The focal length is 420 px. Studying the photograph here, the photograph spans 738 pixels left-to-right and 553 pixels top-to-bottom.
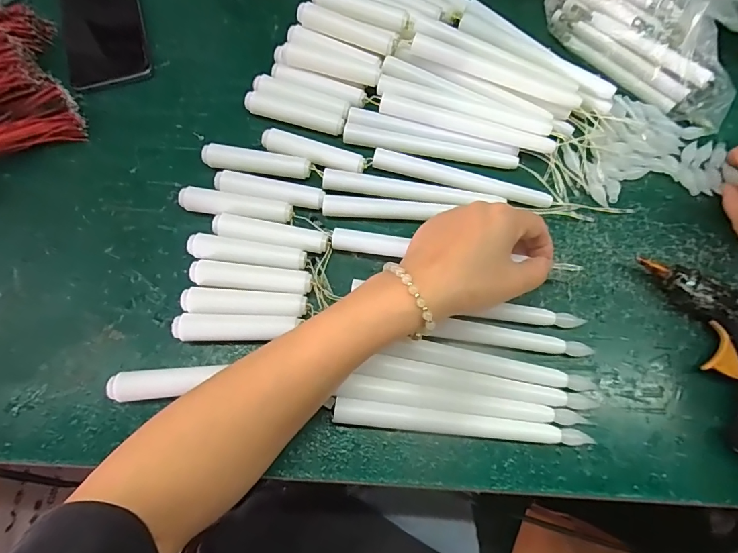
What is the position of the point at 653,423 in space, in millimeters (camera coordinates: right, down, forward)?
(197, 102, 291)

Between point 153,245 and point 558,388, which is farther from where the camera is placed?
point 153,245

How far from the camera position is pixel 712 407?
293 millimetres

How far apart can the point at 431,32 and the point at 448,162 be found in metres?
0.108

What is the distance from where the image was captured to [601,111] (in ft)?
1.160

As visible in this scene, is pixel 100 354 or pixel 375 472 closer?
pixel 375 472

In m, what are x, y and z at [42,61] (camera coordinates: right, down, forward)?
(-0.307, -0.202, 0.395)

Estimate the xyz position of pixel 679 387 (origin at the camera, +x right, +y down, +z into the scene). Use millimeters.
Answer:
(221, 79, 299)

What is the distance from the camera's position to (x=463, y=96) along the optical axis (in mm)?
362

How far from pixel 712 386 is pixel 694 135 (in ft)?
0.712

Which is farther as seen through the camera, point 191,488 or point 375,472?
point 375,472

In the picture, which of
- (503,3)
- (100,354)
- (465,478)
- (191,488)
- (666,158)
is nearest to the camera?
(191,488)

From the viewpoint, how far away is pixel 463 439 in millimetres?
286

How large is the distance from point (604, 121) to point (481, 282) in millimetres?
227

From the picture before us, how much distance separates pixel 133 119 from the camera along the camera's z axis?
0.372 metres

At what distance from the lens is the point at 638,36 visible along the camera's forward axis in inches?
14.40

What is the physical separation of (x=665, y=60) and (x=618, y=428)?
307 mm

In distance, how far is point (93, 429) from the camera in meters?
0.292

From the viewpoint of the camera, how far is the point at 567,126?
1.191 feet

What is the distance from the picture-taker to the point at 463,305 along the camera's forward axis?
250 mm

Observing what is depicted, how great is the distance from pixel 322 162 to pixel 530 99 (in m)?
0.184

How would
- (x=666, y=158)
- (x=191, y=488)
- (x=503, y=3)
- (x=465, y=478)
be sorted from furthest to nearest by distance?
(x=503, y=3) > (x=666, y=158) > (x=465, y=478) > (x=191, y=488)

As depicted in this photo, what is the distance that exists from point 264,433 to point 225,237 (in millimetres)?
160
